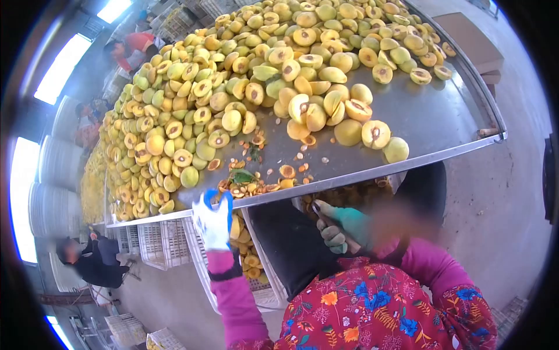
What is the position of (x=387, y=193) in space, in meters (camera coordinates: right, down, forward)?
(0.355, 0.052, 0.543)

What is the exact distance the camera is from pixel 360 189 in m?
0.598

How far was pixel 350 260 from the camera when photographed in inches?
14.95

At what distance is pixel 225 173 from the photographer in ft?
1.764

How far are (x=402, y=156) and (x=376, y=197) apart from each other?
0.244m

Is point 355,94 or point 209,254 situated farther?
point 355,94

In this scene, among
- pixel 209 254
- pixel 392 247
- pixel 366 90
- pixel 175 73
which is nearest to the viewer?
pixel 392 247

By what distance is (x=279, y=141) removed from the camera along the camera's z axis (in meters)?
0.493

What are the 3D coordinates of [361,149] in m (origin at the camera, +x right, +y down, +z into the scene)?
(0.195, -0.075, 0.421)

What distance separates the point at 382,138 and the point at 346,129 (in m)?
0.090

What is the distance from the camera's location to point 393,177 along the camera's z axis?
51.7cm

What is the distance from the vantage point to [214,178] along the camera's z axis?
0.551 meters

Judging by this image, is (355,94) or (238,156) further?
(238,156)

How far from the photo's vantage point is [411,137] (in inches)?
14.67

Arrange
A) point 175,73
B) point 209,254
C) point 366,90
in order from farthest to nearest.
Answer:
point 175,73
point 366,90
point 209,254

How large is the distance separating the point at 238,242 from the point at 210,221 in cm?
53.0

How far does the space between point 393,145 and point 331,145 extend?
15.8 cm

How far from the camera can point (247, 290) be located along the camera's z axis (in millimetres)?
314

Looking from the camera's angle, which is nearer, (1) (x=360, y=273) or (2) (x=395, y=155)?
(1) (x=360, y=273)

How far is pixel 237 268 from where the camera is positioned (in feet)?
1.052

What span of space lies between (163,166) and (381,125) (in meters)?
0.722

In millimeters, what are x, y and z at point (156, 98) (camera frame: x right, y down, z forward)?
(-468, -292, 481)

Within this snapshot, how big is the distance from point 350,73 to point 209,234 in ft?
1.954
